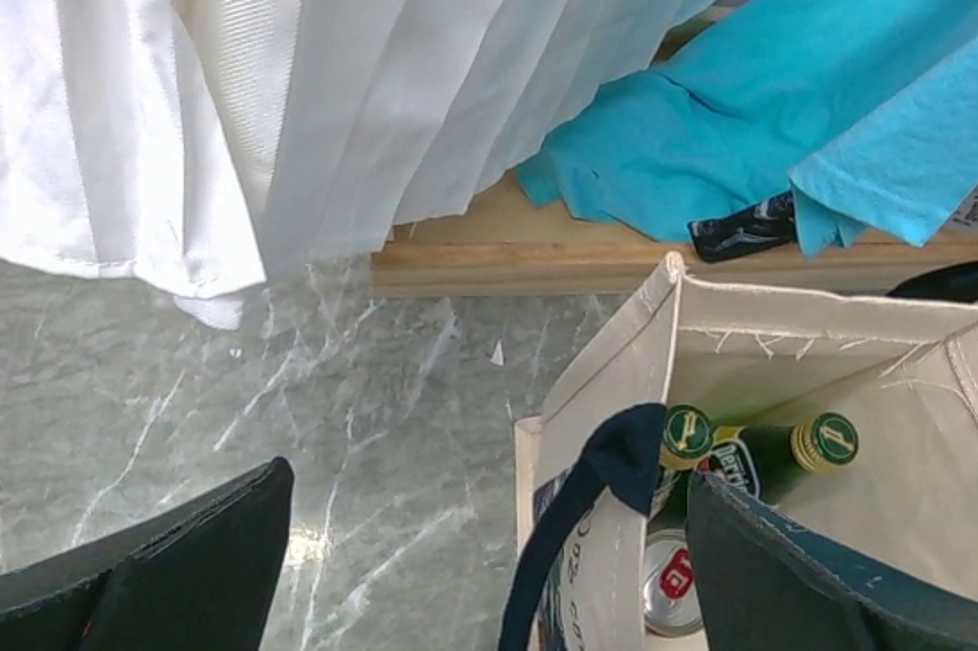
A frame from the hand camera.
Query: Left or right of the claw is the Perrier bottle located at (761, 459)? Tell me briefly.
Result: I'm going with right.
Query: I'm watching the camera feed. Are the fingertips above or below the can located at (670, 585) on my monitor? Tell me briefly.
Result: In the image, the fingertips are above the can located at (670, 585).
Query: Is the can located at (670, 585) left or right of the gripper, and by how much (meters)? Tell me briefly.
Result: Maybe 0.08 metres right.
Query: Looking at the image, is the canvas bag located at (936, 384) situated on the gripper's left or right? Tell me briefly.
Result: For the canvas bag located at (936, 384), it's right.
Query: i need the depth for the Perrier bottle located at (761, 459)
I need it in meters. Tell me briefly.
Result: Roughly 0.36 metres.
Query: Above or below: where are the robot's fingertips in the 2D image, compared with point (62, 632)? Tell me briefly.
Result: In the 2D image, the robot's fingertips are above point (62, 632).
